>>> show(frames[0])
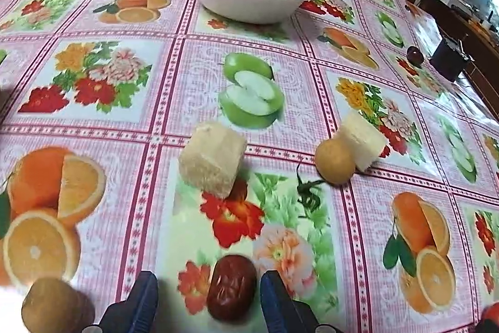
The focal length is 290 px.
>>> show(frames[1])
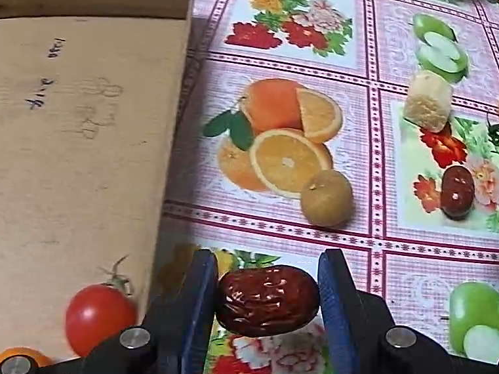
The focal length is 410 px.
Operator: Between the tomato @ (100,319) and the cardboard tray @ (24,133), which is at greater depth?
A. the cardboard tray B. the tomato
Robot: A.
